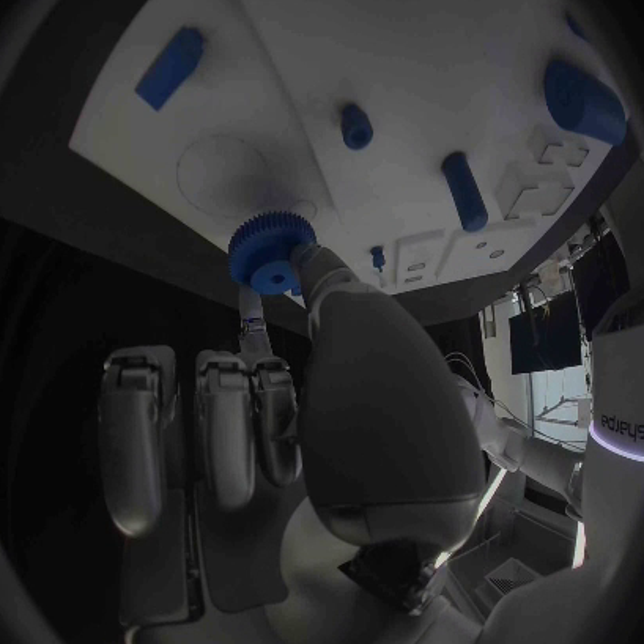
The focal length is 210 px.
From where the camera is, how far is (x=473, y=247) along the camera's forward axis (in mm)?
219

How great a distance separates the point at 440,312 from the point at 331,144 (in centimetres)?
55.6

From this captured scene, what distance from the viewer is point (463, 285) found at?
1.194ft

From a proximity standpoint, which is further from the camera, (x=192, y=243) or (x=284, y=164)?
(x=192, y=243)

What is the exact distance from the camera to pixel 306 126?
84 millimetres

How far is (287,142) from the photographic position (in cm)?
10.2

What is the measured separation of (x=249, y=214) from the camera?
0.491 ft

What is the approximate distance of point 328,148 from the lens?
9.7 cm

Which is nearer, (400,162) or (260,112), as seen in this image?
(260,112)

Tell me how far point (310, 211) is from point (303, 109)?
84mm

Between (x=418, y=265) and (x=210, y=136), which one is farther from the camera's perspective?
(x=418, y=265)

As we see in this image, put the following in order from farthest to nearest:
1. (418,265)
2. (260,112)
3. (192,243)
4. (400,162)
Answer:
(418,265)
(192,243)
(400,162)
(260,112)

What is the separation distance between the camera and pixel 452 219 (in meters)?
0.177

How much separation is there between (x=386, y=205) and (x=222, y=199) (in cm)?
11.6

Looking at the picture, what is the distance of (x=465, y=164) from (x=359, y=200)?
0.232ft

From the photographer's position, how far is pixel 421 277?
288 mm

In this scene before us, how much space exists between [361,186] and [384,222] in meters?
0.066

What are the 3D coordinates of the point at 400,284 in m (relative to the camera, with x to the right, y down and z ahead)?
(0.118, -0.045, 0.305)

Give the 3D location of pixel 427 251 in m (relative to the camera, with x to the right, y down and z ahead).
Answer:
(0.119, -0.064, 0.219)

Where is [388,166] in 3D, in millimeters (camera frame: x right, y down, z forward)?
(40, -73, 110)

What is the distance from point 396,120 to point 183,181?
0.411 ft

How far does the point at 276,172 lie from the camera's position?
4.73 inches

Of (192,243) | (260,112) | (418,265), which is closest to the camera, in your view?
(260,112)
